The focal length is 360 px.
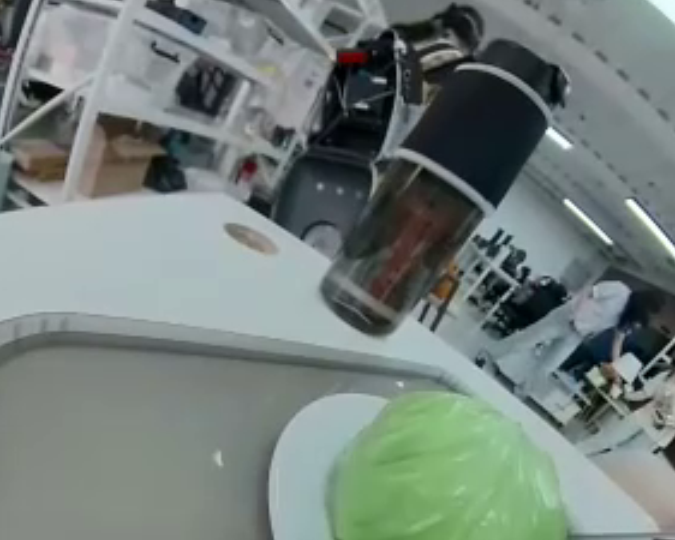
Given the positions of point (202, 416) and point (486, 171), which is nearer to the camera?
point (202, 416)

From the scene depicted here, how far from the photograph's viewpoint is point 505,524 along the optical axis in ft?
0.307

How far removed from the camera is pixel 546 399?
3.122 m

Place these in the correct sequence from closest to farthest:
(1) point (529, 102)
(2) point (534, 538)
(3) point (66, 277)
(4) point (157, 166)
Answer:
(2) point (534, 538) → (3) point (66, 277) → (1) point (529, 102) → (4) point (157, 166)

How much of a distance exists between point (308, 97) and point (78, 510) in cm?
326.3

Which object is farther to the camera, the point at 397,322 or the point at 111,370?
the point at 397,322

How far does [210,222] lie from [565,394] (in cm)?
378.8

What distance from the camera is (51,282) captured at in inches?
6.27

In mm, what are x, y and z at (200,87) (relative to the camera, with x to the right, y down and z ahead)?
(-1071, -1537, 2951)

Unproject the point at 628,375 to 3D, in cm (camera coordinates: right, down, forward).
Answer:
(216.5, 61.9, 222.3)

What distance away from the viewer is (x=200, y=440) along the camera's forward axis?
0.408 feet

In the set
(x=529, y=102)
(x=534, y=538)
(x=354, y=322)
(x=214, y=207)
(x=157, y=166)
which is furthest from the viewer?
(x=157, y=166)

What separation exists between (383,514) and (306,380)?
0.108 meters

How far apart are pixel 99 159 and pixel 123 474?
181.8 cm

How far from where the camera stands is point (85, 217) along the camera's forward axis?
23.6 centimetres

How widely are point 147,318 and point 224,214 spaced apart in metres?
0.231

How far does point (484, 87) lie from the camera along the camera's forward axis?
0.836 ft

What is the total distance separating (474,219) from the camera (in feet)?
0.930

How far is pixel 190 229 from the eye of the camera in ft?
1.022

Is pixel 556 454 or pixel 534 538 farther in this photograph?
pixel 556 454

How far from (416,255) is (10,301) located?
0.259m

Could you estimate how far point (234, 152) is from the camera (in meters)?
3.158

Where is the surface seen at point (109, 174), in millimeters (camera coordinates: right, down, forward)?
(-1040, -506, 1614)
